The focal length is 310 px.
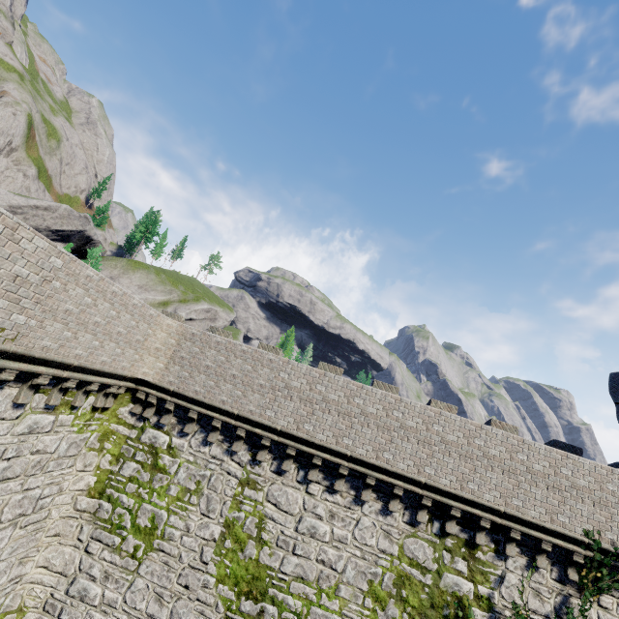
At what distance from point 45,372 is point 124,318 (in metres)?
2.66

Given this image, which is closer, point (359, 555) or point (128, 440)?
point (359, 555)

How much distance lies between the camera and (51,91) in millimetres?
73125

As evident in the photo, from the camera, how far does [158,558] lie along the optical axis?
1066 centimetres

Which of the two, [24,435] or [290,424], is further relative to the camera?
[290,424]

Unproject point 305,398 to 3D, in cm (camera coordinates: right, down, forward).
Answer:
(-17, 341, 1180)

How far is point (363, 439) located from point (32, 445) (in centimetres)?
1026

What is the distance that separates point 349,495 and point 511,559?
224 inches

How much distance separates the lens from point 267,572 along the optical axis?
412 inches

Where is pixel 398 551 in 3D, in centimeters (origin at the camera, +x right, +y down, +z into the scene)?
(306, 829, 1059)

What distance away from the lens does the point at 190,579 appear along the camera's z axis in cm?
1045

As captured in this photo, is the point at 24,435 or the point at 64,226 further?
the point at 64,226

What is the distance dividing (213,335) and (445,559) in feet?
37.9

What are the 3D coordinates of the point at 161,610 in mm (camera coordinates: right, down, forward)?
(-4887, 9917, 10188)

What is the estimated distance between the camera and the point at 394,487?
10.9m

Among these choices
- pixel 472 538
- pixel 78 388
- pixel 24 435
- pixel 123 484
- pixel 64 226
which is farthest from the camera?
pixel 64 226

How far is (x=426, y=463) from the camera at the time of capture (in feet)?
36.1

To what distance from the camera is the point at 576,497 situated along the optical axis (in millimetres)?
10570

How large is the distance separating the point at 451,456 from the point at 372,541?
401cm

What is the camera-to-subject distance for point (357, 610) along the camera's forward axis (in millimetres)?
10086

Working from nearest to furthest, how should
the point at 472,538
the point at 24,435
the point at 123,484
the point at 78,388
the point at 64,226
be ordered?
the point at 24,435 < the point at 78,388 < the point at 472,538 < the point at 123,484 < the point at 64,226

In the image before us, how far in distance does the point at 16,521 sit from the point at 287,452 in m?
8.25

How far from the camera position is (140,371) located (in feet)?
38.9
